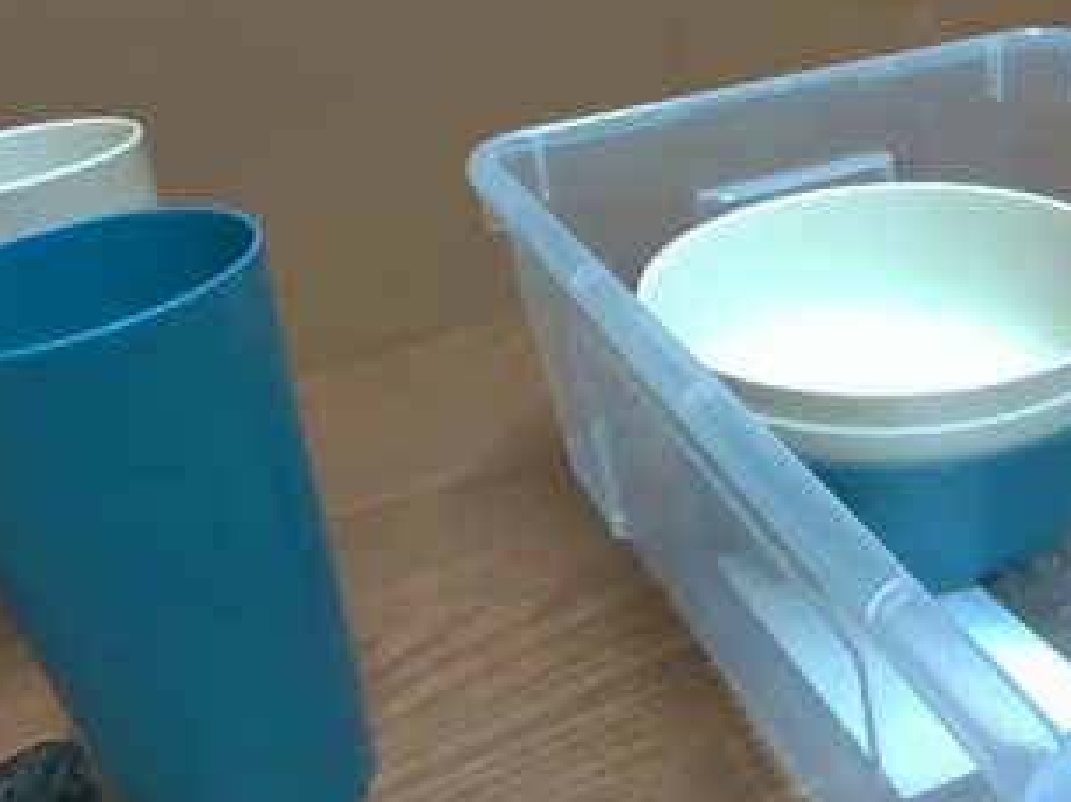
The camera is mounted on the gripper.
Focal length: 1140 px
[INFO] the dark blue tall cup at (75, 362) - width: 3 inches
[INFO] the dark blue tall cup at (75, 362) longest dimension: 7 inches
